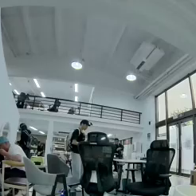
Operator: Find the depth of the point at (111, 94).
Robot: around 278.0 inches
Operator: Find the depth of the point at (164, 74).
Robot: around 187.6 inches
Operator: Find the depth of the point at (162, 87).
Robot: around 216.0 inches
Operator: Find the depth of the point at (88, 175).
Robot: around 52.3 inches
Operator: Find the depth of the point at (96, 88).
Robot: around 278.4 inches
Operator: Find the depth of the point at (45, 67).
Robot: around 260.2 inches
